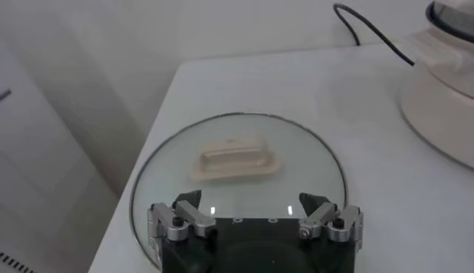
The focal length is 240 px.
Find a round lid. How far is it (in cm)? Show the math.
Pixel: (247, 196)
Endpoints: (130, 204), (328, 147)
Size in pixels = √((328 − 130)² + (204 − 147)²) = 206 px
Actual size ≈ 28.1 cm
Distance = focal length × actual size / size in pixels = 240 × 28.1 / 206 = 32.7 cm
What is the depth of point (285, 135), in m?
0.38
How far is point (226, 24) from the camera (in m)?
0.58
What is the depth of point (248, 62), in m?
0.60
